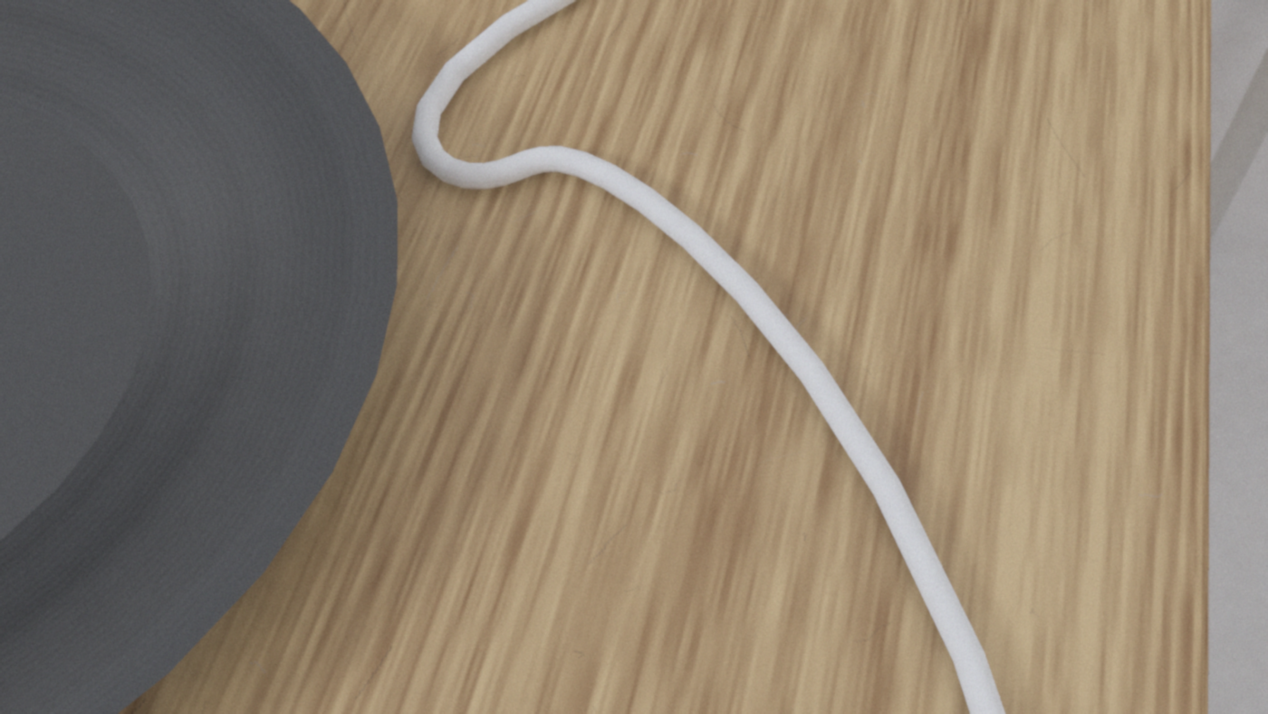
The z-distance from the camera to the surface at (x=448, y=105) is 34 centimeters.
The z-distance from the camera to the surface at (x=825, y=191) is 32 centimeters.
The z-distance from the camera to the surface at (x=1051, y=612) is 26 centimeters.
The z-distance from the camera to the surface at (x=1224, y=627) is 99 centimeters.
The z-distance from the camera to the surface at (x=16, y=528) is 26 centimeters.
